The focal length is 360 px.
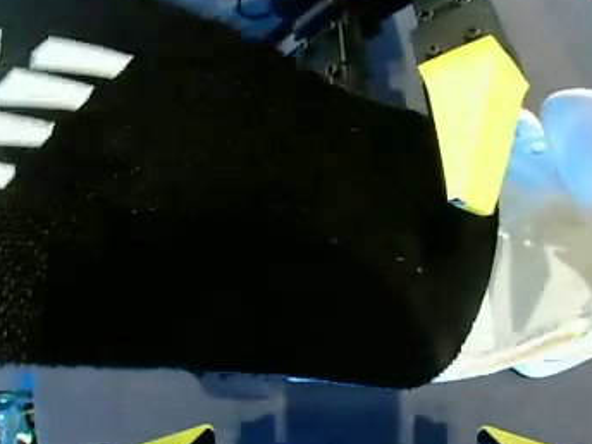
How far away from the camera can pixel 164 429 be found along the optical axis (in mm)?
202

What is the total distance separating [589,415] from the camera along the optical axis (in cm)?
15.8

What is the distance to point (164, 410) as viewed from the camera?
0.206 meters

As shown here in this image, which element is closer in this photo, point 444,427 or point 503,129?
point 503,129

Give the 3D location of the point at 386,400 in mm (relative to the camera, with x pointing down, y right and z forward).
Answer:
(104, 52, 189)

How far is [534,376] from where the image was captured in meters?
0.171

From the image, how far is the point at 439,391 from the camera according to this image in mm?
185

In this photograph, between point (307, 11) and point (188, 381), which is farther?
point (188, 381)

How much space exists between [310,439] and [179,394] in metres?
0.090

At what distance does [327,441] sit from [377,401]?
3.9 cm

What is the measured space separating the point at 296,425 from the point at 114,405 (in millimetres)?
135

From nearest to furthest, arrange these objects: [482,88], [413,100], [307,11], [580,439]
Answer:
[482,88], [307,11], [580,439], [413,100]

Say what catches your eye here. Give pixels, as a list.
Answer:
- shoe (203, 205)
- black insole (119, 188)

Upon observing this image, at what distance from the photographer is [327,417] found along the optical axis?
0.191m

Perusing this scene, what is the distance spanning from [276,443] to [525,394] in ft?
0.533

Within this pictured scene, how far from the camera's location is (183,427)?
0.201 m

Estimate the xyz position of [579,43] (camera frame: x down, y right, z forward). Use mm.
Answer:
(-226, 296, 280)

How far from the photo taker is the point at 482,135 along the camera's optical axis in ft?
0.233
